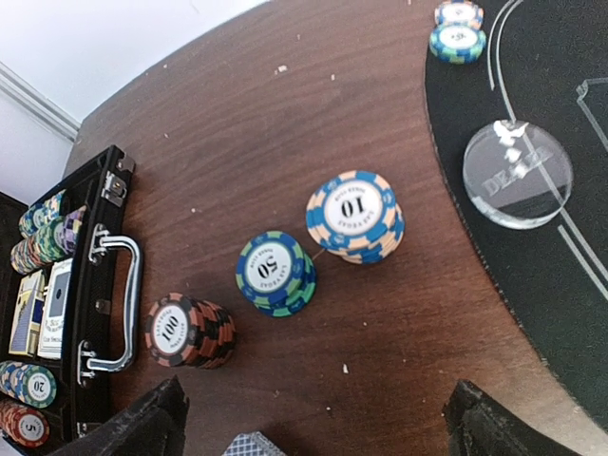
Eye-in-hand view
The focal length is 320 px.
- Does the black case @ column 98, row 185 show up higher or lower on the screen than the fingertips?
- higher
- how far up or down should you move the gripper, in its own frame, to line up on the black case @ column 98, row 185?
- up: 3.1 centimetres
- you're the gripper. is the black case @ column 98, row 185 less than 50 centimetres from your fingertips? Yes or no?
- yes
